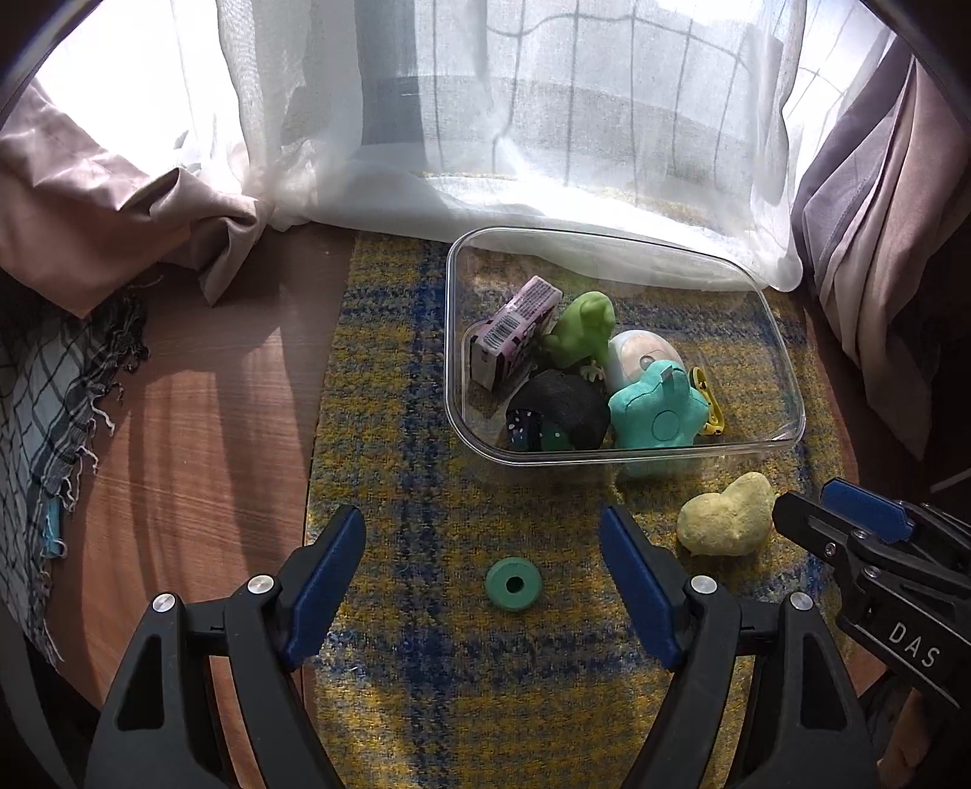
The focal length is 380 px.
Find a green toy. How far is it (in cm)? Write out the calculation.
Position in the image: (581, 332)
Opposite edges: (556, 323), (609, 340)
Apparent span = √((609 - 556)² + (340 - 323)²) = 56 px
True span ≈ 3.7 cm
Depth = focal length · true span / apparent span = 380 · 3.7 / 56 = 25.1 cm
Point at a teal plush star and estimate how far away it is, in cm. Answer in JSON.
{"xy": [655, 412], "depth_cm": 21.5}
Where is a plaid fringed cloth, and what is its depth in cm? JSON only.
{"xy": [436, 689], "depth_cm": 18.5}
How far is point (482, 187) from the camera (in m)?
0.307
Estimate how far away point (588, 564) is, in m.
0.220
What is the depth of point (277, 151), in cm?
26.2
